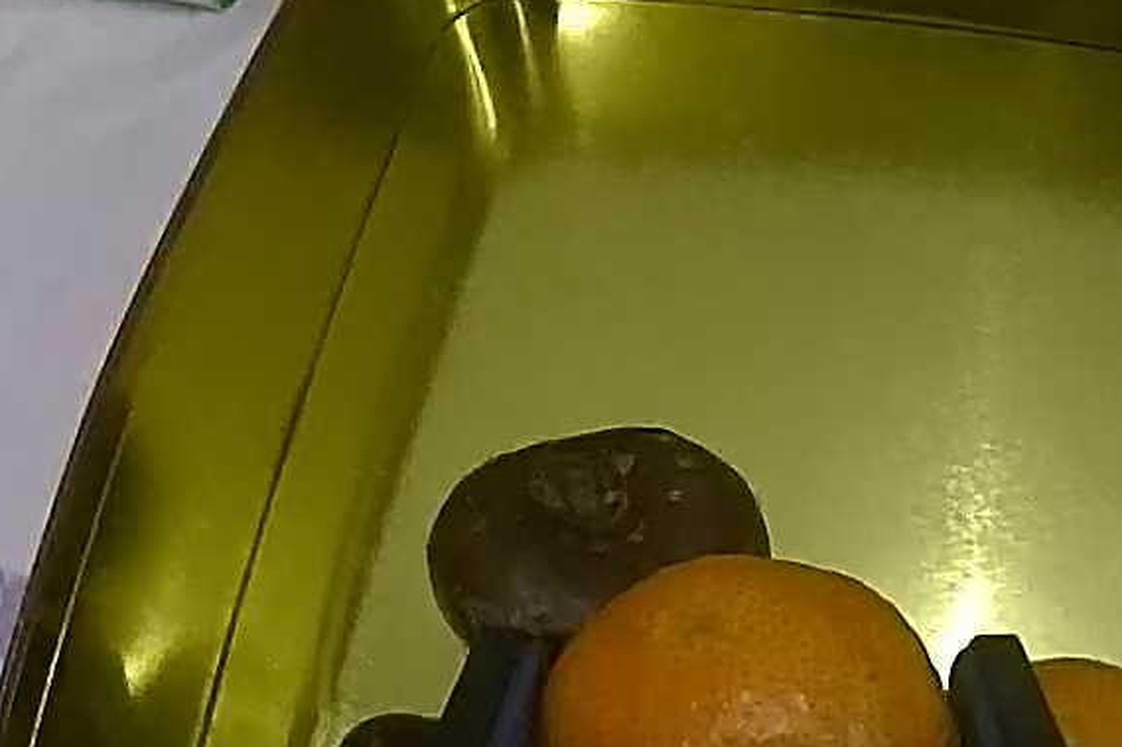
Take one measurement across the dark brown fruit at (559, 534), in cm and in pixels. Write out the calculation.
Actual span ≈ 3.8 cm
Opposite edges: (432, 586), (728, 466)
Apparent span = √((728 - 432)² + (586 - 466)²) = 319 px
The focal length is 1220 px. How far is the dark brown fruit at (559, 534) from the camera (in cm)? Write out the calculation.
Distance from the camera = focal length · actual span / apparent span = 1220 · 3.8 / 319 = 14.5 cm
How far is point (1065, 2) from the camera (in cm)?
19.6
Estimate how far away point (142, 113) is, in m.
0.209
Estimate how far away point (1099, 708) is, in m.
0.126
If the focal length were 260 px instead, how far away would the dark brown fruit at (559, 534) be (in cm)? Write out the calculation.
Distance from the camera = focal length · actual span / apparent span = 260 · 3.8 / 319 = 3.1 cm
